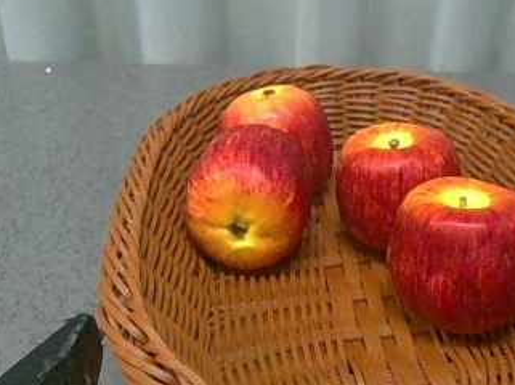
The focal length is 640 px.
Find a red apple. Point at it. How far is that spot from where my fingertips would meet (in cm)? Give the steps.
Where the fingertips would meet: pixel (357, 324), depth: about 10.2 cm
Red apple: pixel (249, 180), depth: about 31.1 cm
Forward = object depth - fingertip depth = 31.1 - 10.2 = 20.9 cm
Right of the fingertips: about -3.4 cm
Down from the fingertips: about -2.6 cm
Straight-line distance = sqrt(forward^2 + right^2 + down^2) = sqrt(20.9^2 + (-3.4)^2 + (-2.6)^2) = 21.3 cm
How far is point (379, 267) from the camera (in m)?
0.351
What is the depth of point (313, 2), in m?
0.646
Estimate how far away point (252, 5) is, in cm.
67.6
